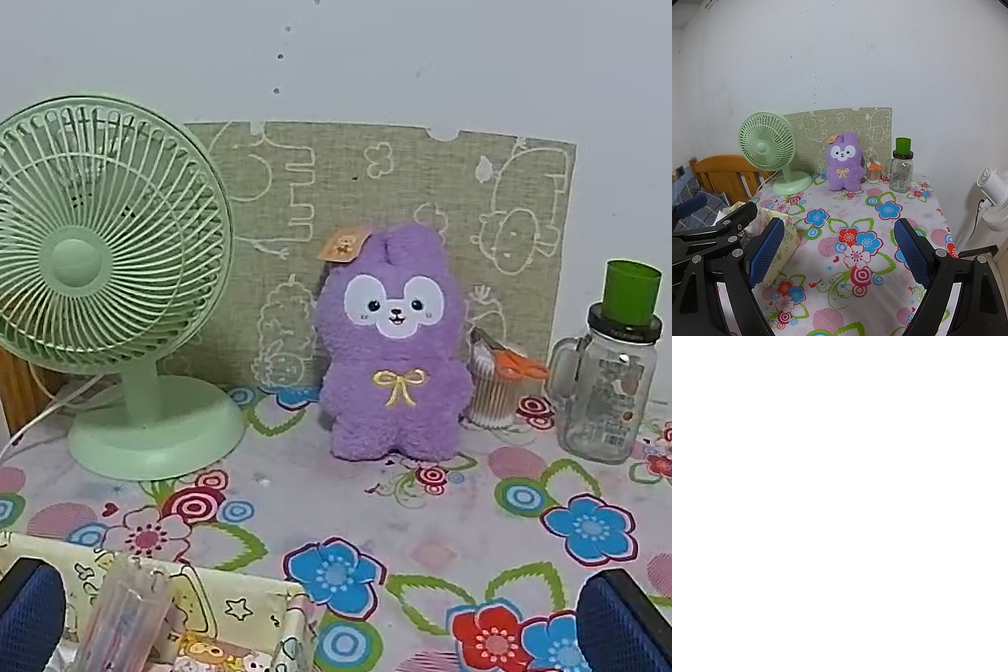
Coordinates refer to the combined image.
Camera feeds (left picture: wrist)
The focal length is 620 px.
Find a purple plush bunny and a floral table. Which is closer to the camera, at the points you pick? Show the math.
Purple plush bunny: at (392, 355), depth: about 50.4 cm
Floral table: at (512, 590), depth: about 38.1 cm
Compare the depths: 38.1 < 50.4
Closer: floral table
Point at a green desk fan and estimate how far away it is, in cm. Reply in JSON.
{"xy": [101, 279], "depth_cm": 37.8}
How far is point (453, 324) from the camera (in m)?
0.523
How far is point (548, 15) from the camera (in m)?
0.467
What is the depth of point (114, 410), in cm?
55.4
